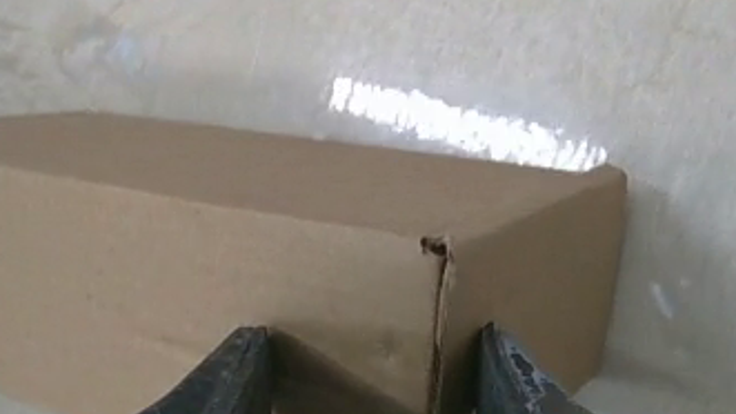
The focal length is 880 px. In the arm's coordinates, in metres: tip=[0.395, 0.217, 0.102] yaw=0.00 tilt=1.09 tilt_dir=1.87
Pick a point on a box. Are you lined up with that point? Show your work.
Box: pixel (63, 261)
Where the gripper would land, going straight down: (371, 348)
Offset right in the picture ≈ -0.066 m
Offset up in the picture ≈ 0.018 m
Picture right, in the arm's axes = (cos(yaw), sin(yaw)) = (cos(0.00), sin(0.00)) = (1.000, 0.000)
Picture up, in the arm's axes = (-sin(yaw), cos(yaw)) = (0.000, 1.000)
Move = offset right × picture right + offset up × picture up = -0.066 × (1.000, 0.000) + 0.018 × (0.000, 1.000) = (-0.066, 0.018) m
New position = tip + move = (0.395, 0.217) + (-0.066, 0.018) = (0.329, 0.235) m
Distance to move = √((-0.066)² + 0.018²) = 0.068 m
Lined up (within 0.02 m)? 0.068 ≥ 0.02, so no
